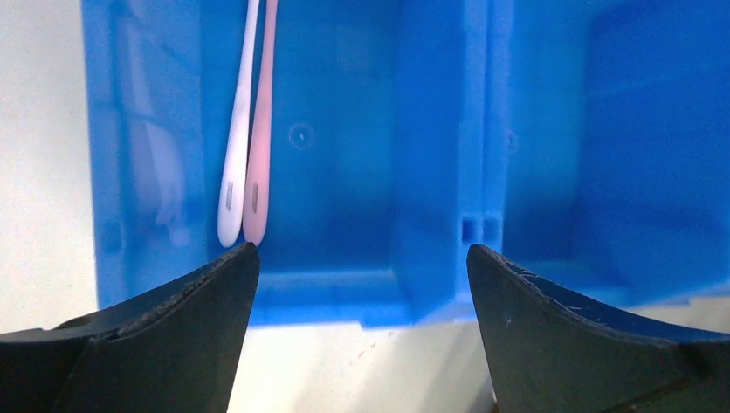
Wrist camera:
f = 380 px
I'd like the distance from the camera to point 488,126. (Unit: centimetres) 16.2
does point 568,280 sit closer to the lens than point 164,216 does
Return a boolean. false
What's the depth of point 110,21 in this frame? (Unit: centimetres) 13.9
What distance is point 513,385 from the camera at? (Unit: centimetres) 10.4
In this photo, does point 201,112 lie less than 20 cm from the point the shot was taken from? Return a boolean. false
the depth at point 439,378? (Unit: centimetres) 29.4
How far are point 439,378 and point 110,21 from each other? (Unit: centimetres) 29.9
